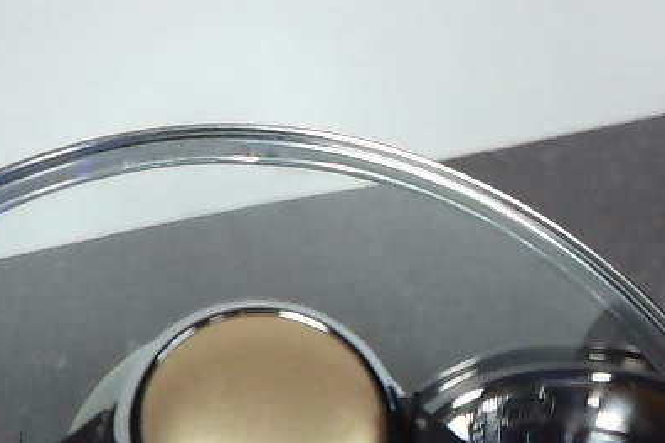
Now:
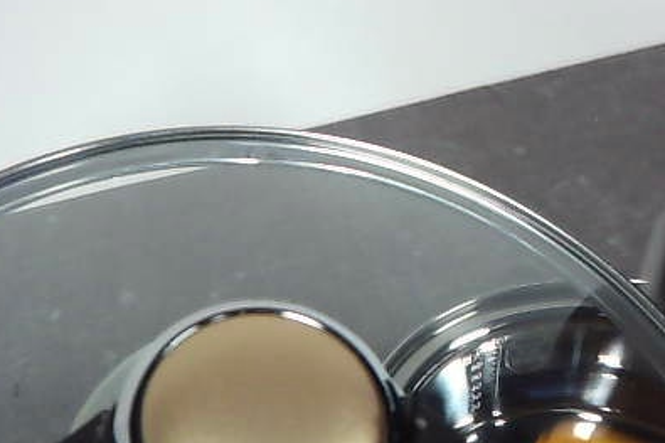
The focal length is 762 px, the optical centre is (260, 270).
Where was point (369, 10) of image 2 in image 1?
[375, 77]
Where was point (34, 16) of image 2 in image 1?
[54, 74]
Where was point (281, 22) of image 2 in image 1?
[291, 86]
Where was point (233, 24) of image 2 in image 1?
[244, 87]
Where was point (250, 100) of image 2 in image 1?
hidden
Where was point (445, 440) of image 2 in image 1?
on the gripper
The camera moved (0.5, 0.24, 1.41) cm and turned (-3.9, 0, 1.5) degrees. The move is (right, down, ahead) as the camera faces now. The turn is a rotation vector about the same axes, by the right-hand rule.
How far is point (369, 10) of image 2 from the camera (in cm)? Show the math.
Match in image 1: (375, 77)
Lens distortion: small
Without the rotation = (375, 77) rotated by (3.9, 0, -1.5) degrees = (371, 18)
Parallax in y = 18 - 10 = 8 px, too small to triangulate
Estimated depth ~ 79.1 cm
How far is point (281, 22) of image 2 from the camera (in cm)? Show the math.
Match in image 1: (291, 86)
Lens distortion: small
Without the rotation = (291, 86) rotated by (3.9, 0, -1.5) degrees = (286, 29)
Parallax in y = 29 - 22 = 7 px, too small to triangulate
Estimated depth ~ 78.0 cm
